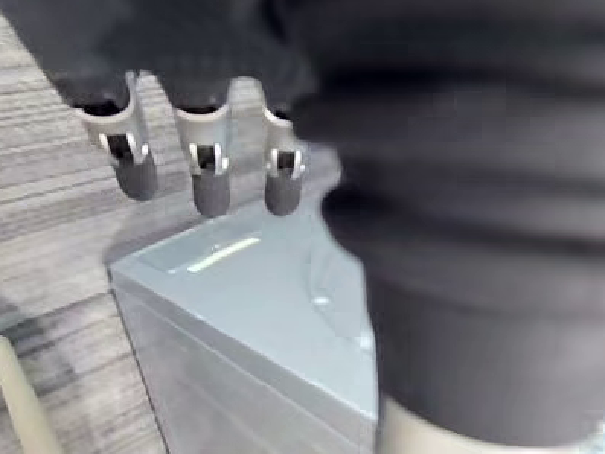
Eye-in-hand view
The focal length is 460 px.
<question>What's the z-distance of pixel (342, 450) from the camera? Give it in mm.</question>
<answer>315</answer>
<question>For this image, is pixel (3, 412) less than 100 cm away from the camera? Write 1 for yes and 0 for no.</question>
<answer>1</answer>
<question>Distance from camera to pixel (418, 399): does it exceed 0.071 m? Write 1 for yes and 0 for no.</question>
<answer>0</answer>
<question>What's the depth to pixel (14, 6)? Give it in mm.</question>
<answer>66</answer>
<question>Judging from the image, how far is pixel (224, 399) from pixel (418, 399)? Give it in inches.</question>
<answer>17.1</answer>
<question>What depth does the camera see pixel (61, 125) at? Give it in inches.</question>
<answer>20.9</answer>
